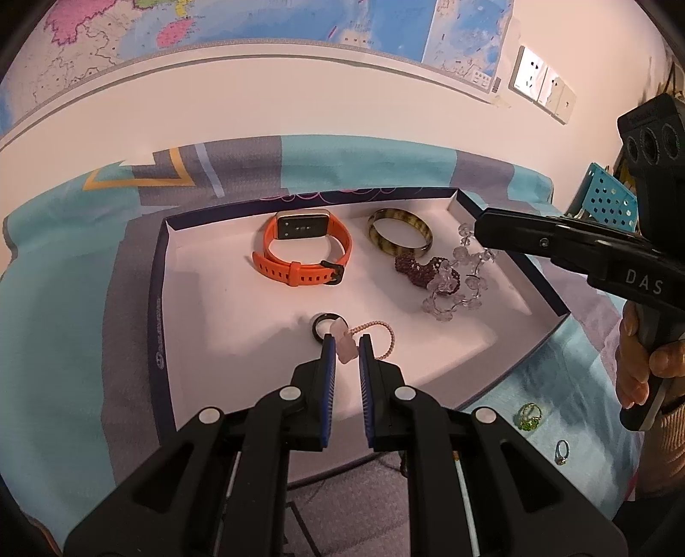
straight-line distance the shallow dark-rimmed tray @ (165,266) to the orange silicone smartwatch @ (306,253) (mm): 107
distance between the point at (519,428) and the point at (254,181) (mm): 336
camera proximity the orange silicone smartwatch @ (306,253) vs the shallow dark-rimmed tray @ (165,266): shallow dark-rimmed tray
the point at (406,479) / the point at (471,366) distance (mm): 89
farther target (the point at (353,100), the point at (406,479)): point at (353,100)
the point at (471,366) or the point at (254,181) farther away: point at (254,181)
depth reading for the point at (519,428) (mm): 131
